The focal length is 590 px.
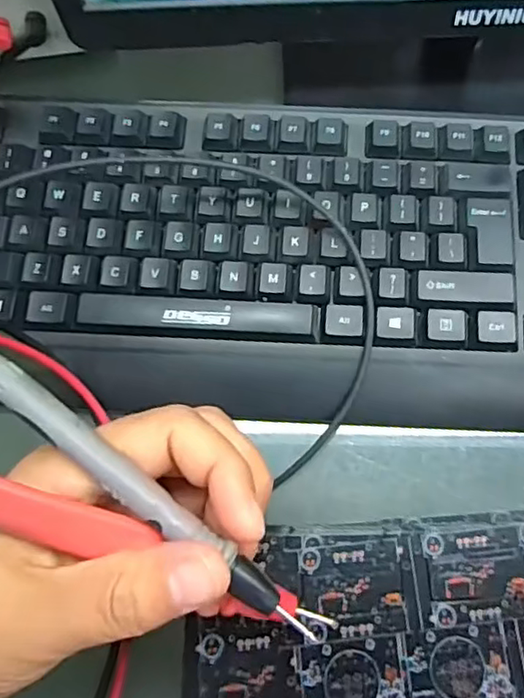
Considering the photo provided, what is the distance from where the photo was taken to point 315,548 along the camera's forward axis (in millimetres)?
233

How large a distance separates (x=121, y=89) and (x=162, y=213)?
153mm

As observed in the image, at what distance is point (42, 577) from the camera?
182 mm

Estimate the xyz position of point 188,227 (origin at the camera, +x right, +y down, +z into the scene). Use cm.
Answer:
(-3.5, -6.3, 29.2)

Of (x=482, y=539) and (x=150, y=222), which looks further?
(x=150, y=222)

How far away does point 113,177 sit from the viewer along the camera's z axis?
0.299m

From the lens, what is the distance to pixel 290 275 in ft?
0.934

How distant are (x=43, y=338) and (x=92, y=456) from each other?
0.124 metres

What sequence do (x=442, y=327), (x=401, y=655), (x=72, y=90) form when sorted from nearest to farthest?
(x=401, y=655)
(x=442, y=327)
(x=72, y=90)

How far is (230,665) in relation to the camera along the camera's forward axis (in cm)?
22.4

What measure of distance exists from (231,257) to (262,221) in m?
0.024

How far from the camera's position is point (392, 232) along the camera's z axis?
0.282 metres

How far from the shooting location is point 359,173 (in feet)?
0.940

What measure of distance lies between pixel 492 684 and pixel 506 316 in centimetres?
14.7

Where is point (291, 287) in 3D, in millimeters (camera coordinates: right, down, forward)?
(16, -33, 283)

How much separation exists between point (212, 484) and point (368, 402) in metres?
0.121

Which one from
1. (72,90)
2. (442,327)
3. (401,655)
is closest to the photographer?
(401,655)

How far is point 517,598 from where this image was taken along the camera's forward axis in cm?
22.1

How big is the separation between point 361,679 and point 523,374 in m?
0.152

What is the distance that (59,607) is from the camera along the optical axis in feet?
0.580

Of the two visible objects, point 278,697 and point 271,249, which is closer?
point 278,697

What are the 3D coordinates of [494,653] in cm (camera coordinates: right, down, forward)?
(8.4, 10.5, 21.5)
